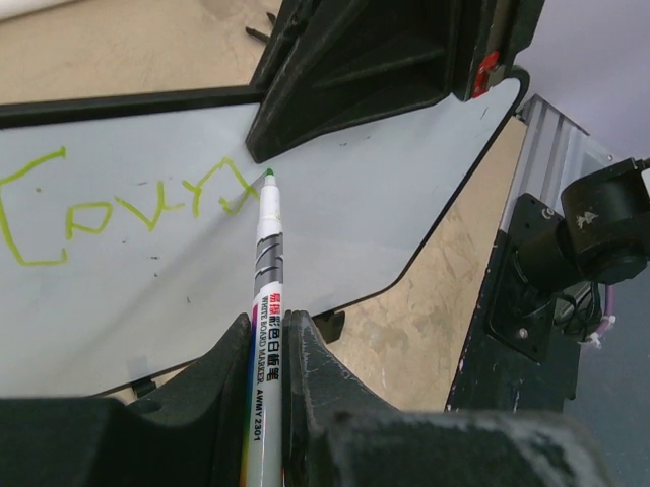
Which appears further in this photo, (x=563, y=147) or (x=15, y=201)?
(x=563, y=147)

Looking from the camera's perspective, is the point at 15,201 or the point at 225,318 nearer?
the point at 15,201

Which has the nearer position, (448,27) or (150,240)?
(448,27)

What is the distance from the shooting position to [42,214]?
14.5 centimetres

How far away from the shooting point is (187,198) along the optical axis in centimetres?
17.4

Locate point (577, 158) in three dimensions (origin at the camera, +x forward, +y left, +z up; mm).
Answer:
(625, -350, 118)

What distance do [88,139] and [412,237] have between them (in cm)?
23.0

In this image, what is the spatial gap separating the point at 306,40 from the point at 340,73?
1.8 cm

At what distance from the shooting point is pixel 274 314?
0.131m

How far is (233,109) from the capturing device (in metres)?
0.152

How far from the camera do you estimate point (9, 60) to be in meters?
0.355

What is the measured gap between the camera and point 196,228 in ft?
0.630

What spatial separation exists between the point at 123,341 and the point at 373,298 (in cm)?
22.7

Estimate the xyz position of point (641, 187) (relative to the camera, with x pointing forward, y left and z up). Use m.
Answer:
(0.365, -0.255, 0.045)

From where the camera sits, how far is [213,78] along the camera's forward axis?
43.4 centimetres

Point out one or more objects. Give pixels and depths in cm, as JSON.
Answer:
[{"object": "whiteboard", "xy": [370, 223], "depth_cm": 26.9}, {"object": "marker", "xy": [268, 249], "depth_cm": 15.0}]

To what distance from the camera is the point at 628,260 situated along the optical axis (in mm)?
371

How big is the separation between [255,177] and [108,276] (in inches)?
3.14
